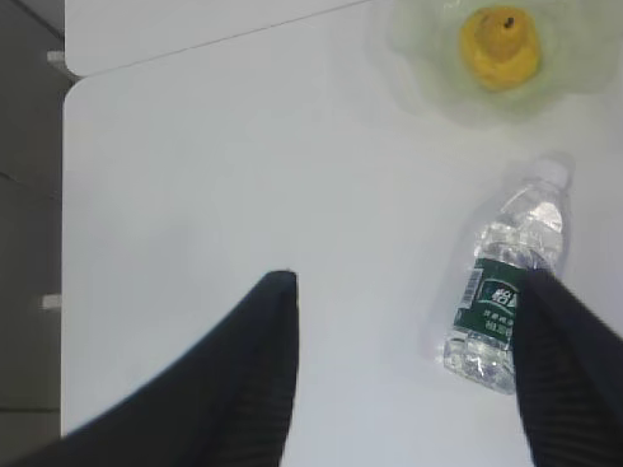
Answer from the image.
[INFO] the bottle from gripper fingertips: 366 millimetres
